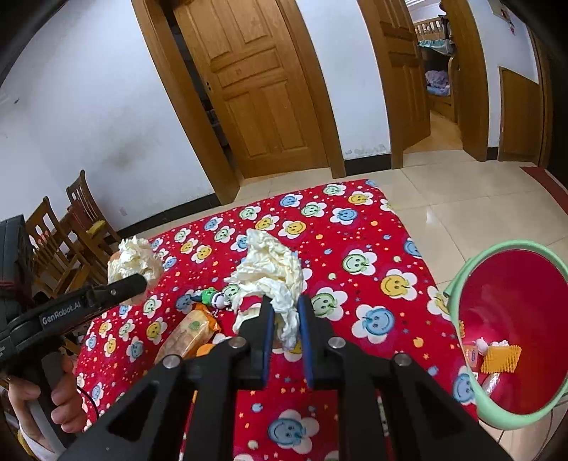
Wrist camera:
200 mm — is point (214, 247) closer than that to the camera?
No.
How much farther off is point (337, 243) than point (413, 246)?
About 40 mm.
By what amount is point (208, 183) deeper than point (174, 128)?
About 333 mm.
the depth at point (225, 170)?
About 1617 mm.
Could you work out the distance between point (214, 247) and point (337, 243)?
About 185 mm.
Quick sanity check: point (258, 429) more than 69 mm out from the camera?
Yes.
